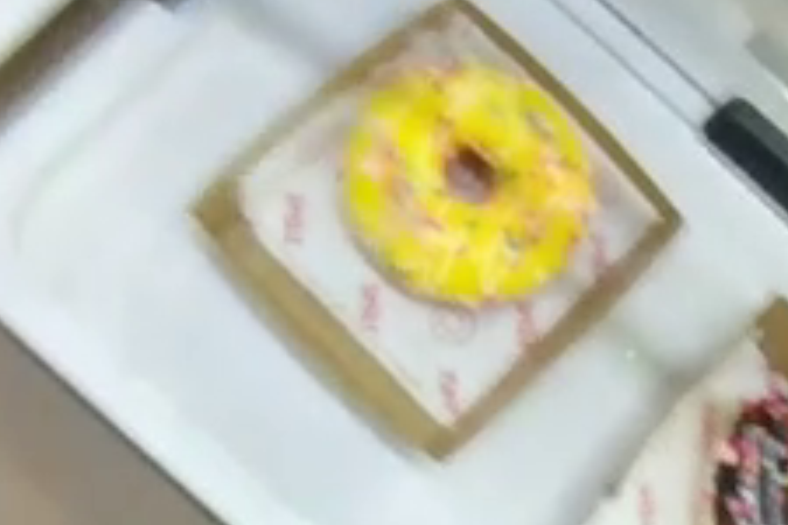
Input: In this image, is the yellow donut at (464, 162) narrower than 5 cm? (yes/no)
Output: no
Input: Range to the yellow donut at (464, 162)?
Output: Its depth is about 47.6 cm.
